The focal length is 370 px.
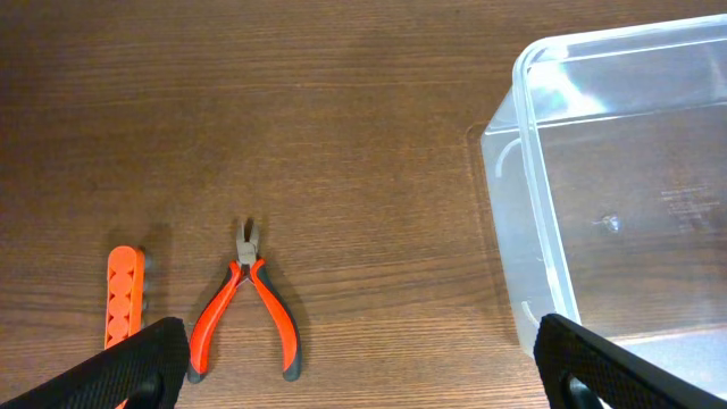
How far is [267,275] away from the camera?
0.261m

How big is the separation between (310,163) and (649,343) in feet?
0.886

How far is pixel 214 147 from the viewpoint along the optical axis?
281 mm

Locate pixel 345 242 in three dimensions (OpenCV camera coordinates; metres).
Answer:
(-0.014, 0.027, 0.266)

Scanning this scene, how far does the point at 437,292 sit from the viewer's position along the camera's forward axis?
259 mm

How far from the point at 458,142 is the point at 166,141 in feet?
0.733

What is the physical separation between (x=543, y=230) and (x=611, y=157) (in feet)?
0.525

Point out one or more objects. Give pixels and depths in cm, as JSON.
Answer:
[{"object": "orange strip", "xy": [123, 300], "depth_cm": 23.9}]

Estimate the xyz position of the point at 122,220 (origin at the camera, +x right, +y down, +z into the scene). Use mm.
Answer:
(-180, 11, 271)

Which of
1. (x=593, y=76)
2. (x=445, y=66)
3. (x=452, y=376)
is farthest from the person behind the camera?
(x=445, y=66)

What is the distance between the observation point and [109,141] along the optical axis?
0.283 m

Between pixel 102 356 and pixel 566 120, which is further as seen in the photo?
pixel 566 120

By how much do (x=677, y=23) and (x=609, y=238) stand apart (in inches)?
5.60

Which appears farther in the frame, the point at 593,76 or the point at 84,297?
the point at 84,297

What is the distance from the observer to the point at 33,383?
0.821 feet

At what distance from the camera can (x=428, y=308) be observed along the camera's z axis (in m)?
0.257

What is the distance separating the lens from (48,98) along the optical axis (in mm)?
290

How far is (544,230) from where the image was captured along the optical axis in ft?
0.544
